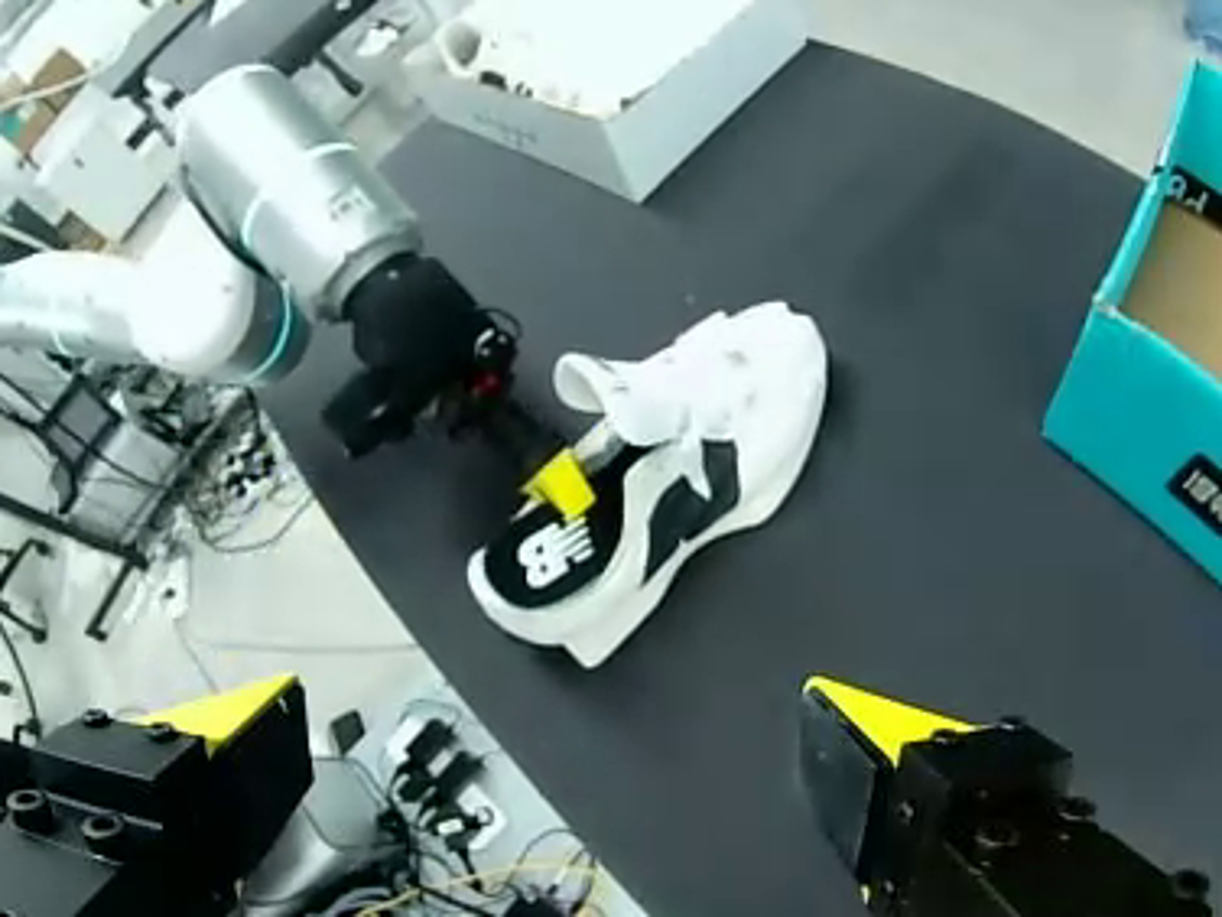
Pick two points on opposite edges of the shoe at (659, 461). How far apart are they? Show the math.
Physical size ≈ 23.5 cm
Opposite edges: (574, 656), (724, 317)
Size in the image = √((724 − 574)² + (656 − 317)²) = 371 px
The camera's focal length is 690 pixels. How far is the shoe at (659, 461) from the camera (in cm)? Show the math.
Depth = focal length × physical size / size in the image = 690 × 23.5 / 371 = 43.7 cm
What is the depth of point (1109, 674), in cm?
31.1
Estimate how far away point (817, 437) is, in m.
0.458
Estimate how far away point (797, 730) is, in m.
0.387
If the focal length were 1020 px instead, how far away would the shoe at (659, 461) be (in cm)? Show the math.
Depth = focal length × physical size / size in the image = 1020 × 23.5 / 371 = 64.6 cm
